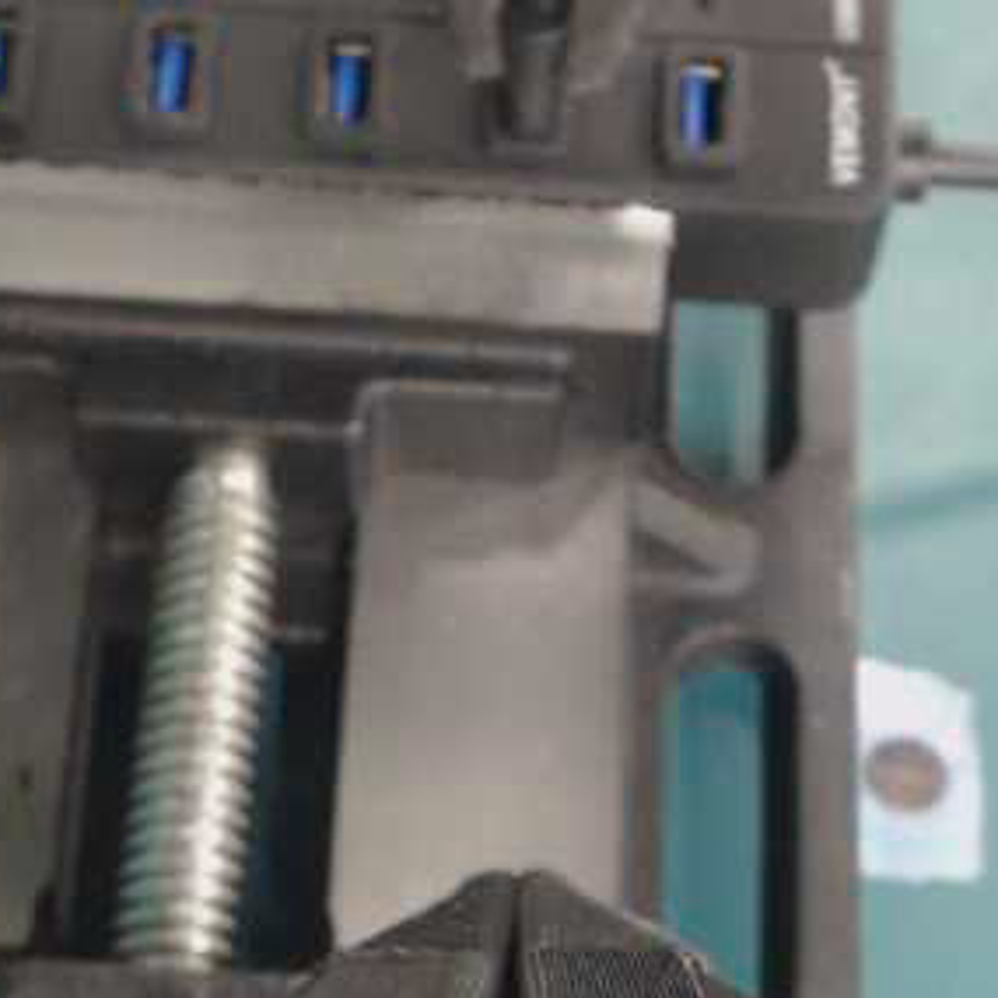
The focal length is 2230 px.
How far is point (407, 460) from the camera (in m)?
0.264
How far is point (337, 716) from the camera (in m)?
0.258
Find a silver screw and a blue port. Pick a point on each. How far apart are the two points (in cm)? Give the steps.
Silver screw: pixel (197, 702), depth ≈ 24.0 cm
Blue port: pixel (355, 54), depth ≈ 25.4 cm
Gap across the image ≈ 7.6 cm
Depth gap = 25.4 - 24.0 = 1.4 cm
Straight-line distance = √(gap across the image² + depth gap²) = √(7.6² + 1.4²) = 7.7 cm
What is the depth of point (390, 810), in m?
0.253
